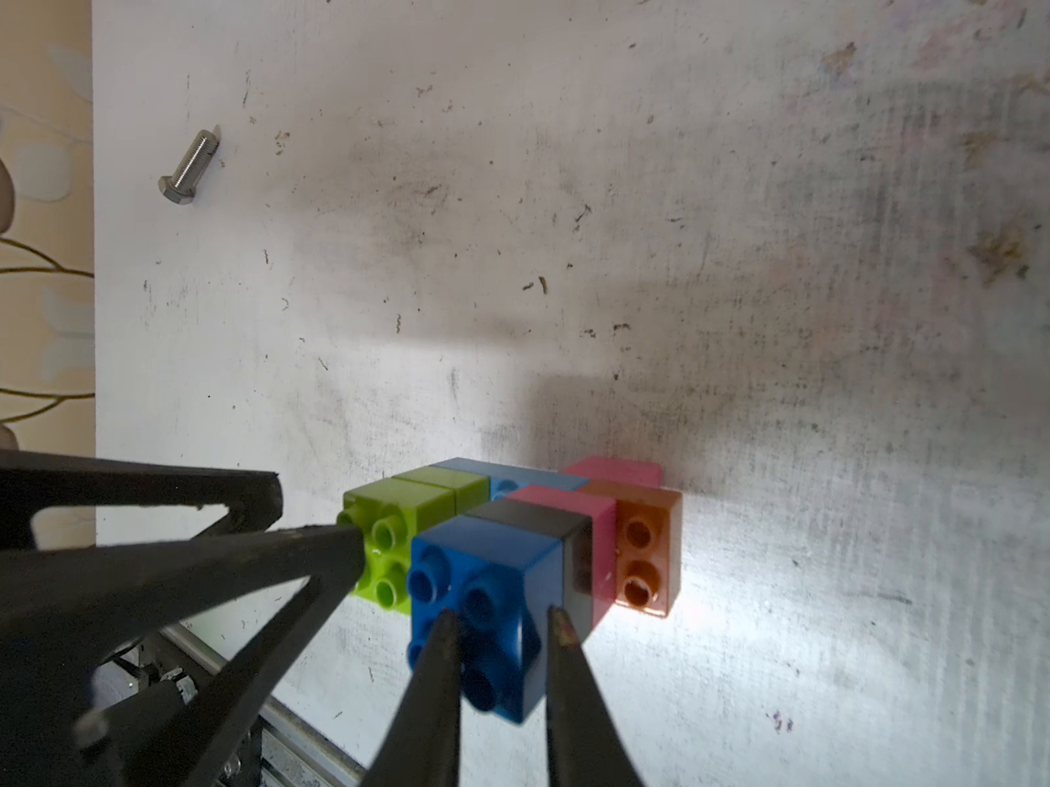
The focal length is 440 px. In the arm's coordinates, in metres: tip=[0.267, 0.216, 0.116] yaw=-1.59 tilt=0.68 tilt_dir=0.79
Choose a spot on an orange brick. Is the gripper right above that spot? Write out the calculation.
Orange brick: pixel (651, 509)
Spot straight below the gripper: (508, 639)
Gap right in the picture ≈ 0.017 m
Gap up in the picture ≈ 0.015 m
Picture right, in the arm's axes = (cos(yaw), sin(yaw)) = (cos(-1.59), sin(-1.59)) = (-0.019, -1.000)
Picture up, in the arm's axes = (-sin(yaw), cos(yaw)) = (1.000, -0.019)
Move = gap right · picture right + gap up · picture up = 0.017 · (-0.019, -1.000) + 0.015 · (1.000, -0.019) = (0.015, -0.017) m
Target = tip + move = (0.267, 0.216) + (0.015, -0.017) = (0.282, 0.199) m
Distance to move = √(0.015² + (-0.017)²) = 0.023 m
Lined up (within 0.02 m)? 0.023 ≥ 0.02, so no
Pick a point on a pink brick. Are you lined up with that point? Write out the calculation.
Pink brick: pixel (637, 468)
Spot straight below the gripper: (508, 639)
Gap right in the picture ≈ 0.002 m
Gap up in the picture ≈ 0.018 m
Picture right, in the arm's axes = (cos(yaw), sin(yaw)) = (cos(-1.59), sin(-1.59)) = (-0.019, -1.000)
Picture up, in the arm's axes = (-sin(yaw), cos(yaw)) = (1.000, -0.019)
Move = gap right · picture right + gap up · picture up = 0.002 · (-0.019, -1.000) + 0.018 · (1.000, -0.019) = (0.018, -0.002) m
Target = tip + move = (0.267, 0.216) + (0.018, -0.002) = (0.285, 0.214) m
Distance to move = √(0.018² + (-0.002)²) = 0.018 m
Lined up (within 0.02 m)? 0.018 < 0.02, so yes
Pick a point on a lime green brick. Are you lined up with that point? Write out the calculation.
Lime green brick: pixel (470, 485)
Spot straight below the gripper: (508, 639)
Gap right in the picture ≈ -0.049 m
Gap up in the picture ≈ 0.014 m
Picture right, in the arm's axes = (cos(yaw), sin(yaw)) = (cos(-1.59), sin(-1.59)) = (-0.019, -1.000)
Picture up, in the arm's axes = (-sin(yaw), cos(yaw)) = (1.000, -0.019)
Move = gap right · picture right + gap up · picture up = -0.049 · (-0.019, -1.000) + 0.014 · (1.000, -0.019) = (0.015, 0.049) m
Target = tip + move = (0.267, 0.216) + (0.015, 0.049) = (0.282, 0.265) m
Distance to move = √(0.015² + 0.049²) = 0.051 m
Lined up (within 0.02 m)? 0.051 ≥ 0.02, so no
